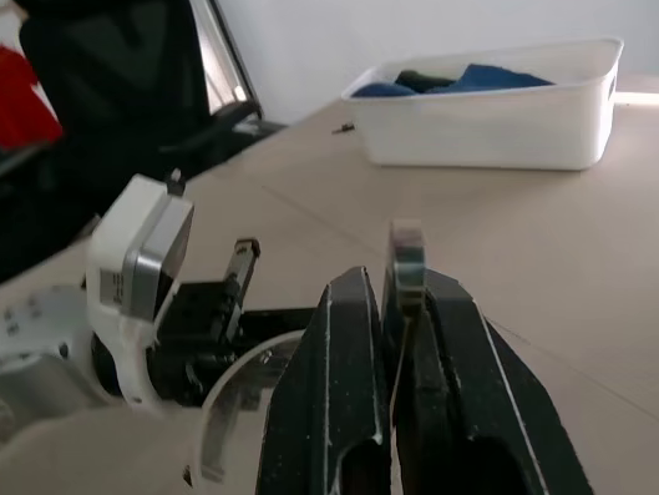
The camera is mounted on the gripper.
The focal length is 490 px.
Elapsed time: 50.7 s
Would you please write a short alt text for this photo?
A black gripper points across a table toward a white bin with dark cloths inside.
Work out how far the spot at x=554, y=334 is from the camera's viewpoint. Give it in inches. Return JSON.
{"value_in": 11.9}
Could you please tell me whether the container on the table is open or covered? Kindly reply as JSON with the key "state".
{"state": "open"}
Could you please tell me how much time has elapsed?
50.7 seconds
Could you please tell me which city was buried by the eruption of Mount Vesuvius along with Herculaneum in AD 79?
Pompeii
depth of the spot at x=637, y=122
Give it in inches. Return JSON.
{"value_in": 18.0}
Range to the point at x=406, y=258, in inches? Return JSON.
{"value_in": 2.6}
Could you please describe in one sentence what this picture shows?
A black two-fingered gripper holds a thin shiny object over a beige table, with white and black robot equipment to the left, a white bin of blue and dark green cloth ahead, and a black chair in the background.
